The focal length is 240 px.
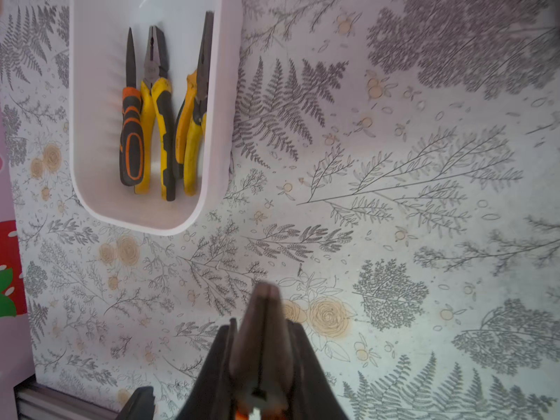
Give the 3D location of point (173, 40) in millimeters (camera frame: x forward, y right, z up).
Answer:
(239, -115, 169)

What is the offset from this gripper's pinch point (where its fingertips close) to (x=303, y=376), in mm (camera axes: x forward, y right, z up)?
(-33, 15, 9)

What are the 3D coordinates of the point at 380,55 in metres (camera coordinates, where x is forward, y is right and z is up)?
(0.213, 0.087, 0.126)

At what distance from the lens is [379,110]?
217mm

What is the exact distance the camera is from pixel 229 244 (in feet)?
0.838

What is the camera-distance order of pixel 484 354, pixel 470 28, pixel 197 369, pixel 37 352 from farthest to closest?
pixel 37 352, pixel 197 369, pixel 484 354, pixel 470 28

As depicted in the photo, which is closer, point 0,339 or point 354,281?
point 354,281

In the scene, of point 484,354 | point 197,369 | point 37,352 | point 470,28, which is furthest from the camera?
point 37,352

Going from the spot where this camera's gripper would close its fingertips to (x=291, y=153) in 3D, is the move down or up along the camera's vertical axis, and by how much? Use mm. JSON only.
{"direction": "up", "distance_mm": 102}

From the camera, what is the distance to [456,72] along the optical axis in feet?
0.670

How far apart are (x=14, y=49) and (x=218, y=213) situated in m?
0.356

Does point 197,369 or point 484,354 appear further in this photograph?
point 197,369

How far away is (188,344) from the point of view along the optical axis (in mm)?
277

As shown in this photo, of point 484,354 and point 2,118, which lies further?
point 2,118

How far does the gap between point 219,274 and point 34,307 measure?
31.2cm

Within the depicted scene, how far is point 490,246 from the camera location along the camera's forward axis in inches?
8.43

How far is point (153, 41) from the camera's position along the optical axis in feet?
0.754

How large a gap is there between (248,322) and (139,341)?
305 millimetres

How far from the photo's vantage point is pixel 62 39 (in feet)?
0.873

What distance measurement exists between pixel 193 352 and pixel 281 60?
316 mm

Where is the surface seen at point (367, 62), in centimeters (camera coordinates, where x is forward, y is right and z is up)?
(21.5, 7.6, 12.2)

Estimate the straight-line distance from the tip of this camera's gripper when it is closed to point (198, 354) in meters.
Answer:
0.229

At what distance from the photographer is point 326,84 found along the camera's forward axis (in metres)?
0.223

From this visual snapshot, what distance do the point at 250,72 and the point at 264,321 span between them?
9.02 inches

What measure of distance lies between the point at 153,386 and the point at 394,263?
323mm

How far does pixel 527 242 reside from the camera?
0.209m

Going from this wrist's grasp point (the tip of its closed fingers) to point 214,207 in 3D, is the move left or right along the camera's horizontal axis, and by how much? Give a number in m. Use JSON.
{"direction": "left", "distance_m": 0.064}
